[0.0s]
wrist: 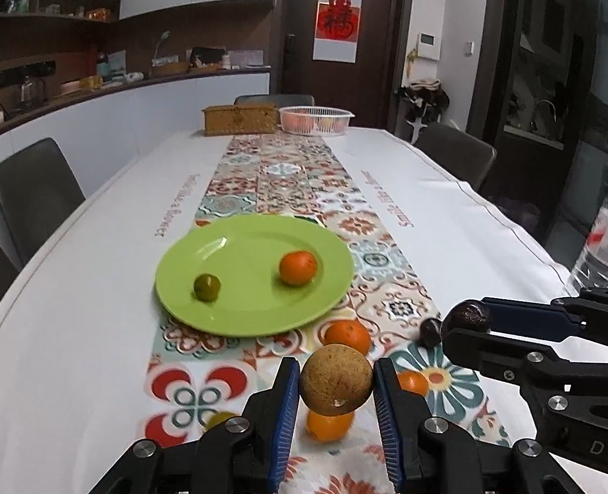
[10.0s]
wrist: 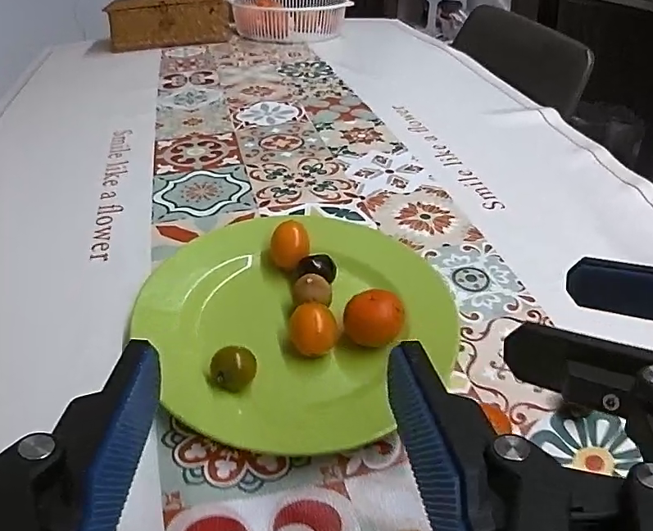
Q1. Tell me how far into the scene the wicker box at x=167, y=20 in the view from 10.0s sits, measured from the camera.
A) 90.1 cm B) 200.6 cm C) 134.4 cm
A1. A

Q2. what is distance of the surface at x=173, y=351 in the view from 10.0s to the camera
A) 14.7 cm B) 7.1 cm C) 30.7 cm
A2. C

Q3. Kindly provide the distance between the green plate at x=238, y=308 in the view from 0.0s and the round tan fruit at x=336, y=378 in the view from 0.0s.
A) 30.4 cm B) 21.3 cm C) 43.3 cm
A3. B

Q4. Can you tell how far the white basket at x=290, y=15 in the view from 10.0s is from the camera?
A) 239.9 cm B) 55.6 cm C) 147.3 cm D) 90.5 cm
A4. D

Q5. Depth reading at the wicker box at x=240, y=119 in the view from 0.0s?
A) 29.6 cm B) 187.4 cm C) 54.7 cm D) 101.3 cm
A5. D

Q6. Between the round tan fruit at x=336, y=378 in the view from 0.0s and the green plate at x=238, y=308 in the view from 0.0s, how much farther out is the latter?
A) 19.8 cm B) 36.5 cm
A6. A

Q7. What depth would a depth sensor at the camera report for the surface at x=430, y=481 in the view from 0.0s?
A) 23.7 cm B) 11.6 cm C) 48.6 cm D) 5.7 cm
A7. D

